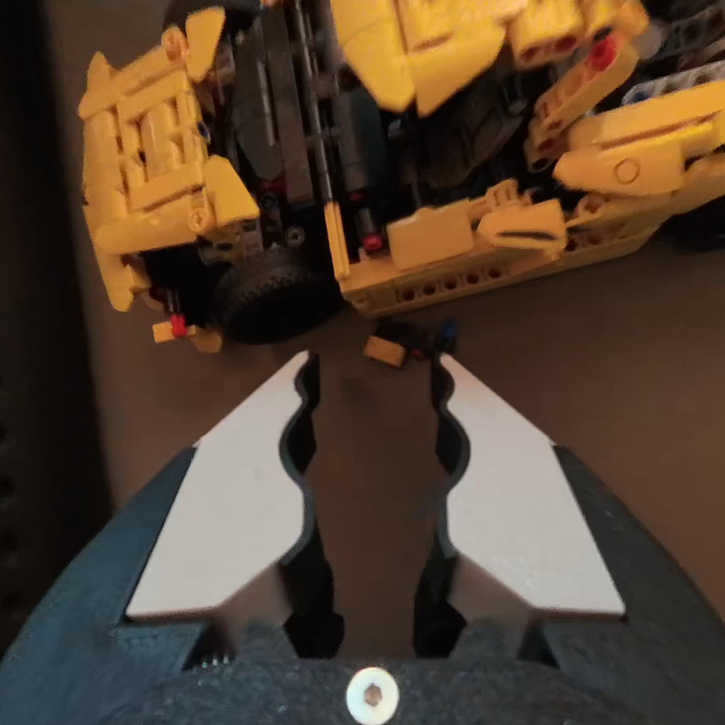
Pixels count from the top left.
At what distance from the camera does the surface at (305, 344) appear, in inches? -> 7.0
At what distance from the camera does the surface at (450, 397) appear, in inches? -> 4.2
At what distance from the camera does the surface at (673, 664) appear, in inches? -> 2.0
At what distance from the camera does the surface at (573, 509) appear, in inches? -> 2.9
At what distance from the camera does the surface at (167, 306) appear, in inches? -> 6.1
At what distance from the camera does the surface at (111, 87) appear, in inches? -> 6.4
